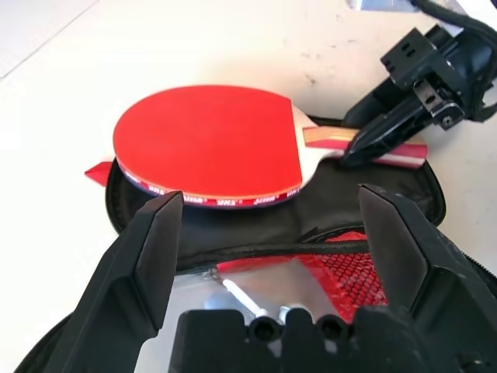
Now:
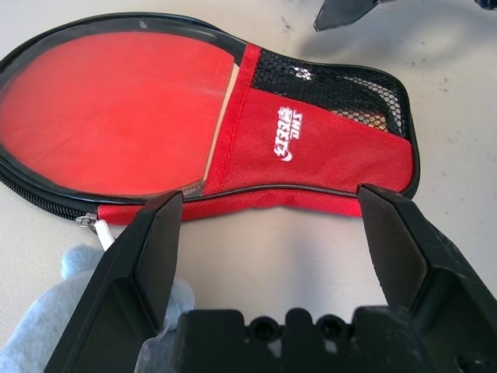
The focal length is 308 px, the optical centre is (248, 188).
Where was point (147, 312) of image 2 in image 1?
on the gripper
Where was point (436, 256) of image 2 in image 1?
on the gripper
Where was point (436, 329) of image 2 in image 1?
on the gripper
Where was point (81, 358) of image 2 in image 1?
on the gripper
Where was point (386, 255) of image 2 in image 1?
on the gripper
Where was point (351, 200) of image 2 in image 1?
hidden
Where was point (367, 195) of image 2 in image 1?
on the gripper
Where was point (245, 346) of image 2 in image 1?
on the gripper
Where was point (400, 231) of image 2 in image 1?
on the gripper
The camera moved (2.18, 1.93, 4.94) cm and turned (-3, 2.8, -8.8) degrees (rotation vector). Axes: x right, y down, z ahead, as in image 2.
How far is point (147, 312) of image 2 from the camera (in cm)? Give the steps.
Match in image 1: it moves with the camera, so can't triangulate
Depth by eye ≈ 8.5 cm
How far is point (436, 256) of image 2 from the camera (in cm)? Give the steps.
Match in image 1: it moves with the camera, so can't triangulate
Depth by eye ≈ 7.8 cm
